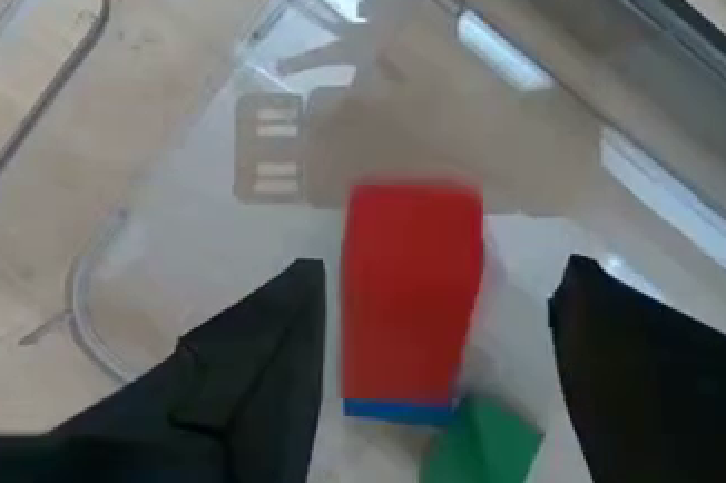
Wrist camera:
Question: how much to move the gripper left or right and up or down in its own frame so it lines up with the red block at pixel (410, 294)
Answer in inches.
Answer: Go 0.1 inches left and 1.5 inches down.

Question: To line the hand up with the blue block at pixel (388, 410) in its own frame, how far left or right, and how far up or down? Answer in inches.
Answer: Go 0.3 inches left and 3.1 inches down.

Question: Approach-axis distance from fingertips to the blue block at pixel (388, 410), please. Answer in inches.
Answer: It's 2.6 inches.

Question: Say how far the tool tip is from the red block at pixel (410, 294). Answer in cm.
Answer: It measures 7.1 centimetres.

